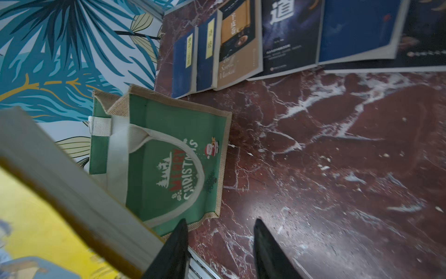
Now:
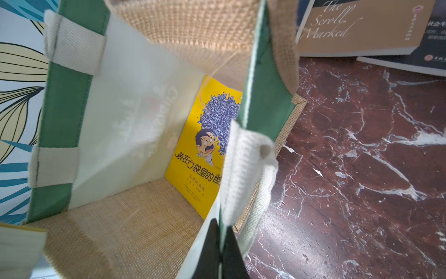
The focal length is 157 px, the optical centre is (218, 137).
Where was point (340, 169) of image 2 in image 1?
[260, 147]
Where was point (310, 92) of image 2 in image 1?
[233, 107]
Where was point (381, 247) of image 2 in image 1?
[296, 189]
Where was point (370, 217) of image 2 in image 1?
[284, 172]
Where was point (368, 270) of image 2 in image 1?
[295, 210]
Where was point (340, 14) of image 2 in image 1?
[230, 62]
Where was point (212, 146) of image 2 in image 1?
hidden
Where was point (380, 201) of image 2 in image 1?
[285, 159]
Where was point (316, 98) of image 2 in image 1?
[236, 109]
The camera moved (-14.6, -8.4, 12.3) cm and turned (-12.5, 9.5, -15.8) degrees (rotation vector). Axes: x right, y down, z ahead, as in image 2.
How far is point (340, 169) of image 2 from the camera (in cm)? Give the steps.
Same point in image 1: (260, 147)
Lens distortion: small
Corrected for the turn = (260, 147) rotated by (12.5, -9.5, 15.8) degrees = (234, 120)
Shift in x = 234 − 340 = -106 px
Pixels from centre = 234 − 218 = 16 px
Depth = (focal length × move right − pixels from centre × move ahead) ÷ shift = (157 × (-14.6) − 16 × 12.3) ÷ (-106) = (-2292.2 − 196.8) ÷ (-106) = -2489 ÷ (-106) = 23.5 cm
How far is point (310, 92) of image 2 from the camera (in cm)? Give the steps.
Same point in image 1: (233, 107)
Lens distortion: small
Corrected for the turn = (233, 107) rotated by (12.5, -9.5, 15.8) degrees = (220, 72)
Shift in x = 220 − 310 = -90 px
Pixels from centre = 220 − 218 = 2 px
Depth = (focal length × move right − pixels from centre × move ahead) ÷ shift = (157 × (-14.6) − 2 × 12.3) ÷ (-90) = (-2292.2 − 24.6) ÷ (-90) = -2316.8 ÷ (-90) = 25.7 cm
